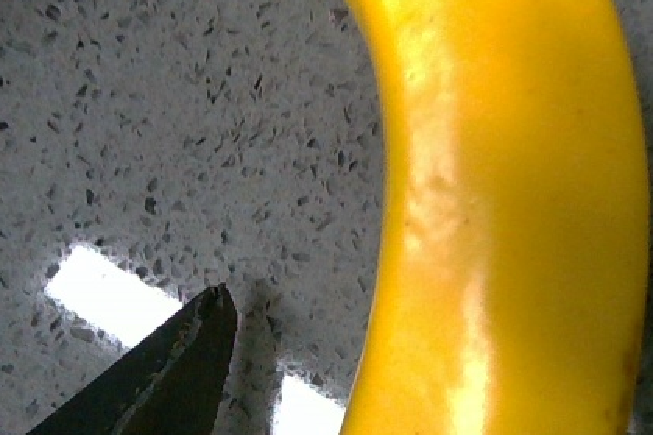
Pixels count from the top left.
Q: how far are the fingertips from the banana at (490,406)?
1.1 in in a straight line.

